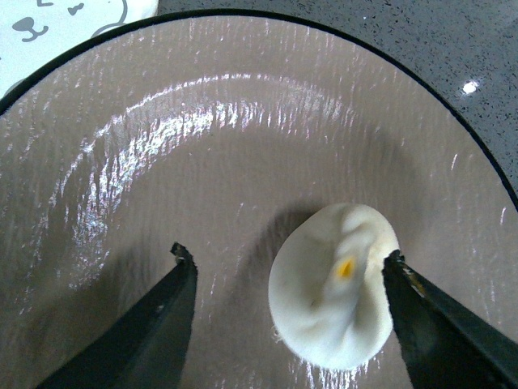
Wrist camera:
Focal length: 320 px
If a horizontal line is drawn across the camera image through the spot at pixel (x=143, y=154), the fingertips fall below it.
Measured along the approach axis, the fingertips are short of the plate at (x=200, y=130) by 6cm.
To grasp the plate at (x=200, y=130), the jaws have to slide left.
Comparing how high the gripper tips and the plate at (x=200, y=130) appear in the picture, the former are lower.
